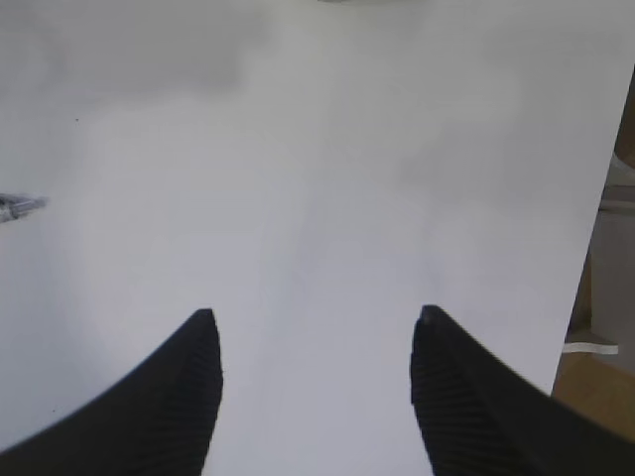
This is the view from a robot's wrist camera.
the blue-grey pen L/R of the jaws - left
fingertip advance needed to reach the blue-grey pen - 6.2 inches
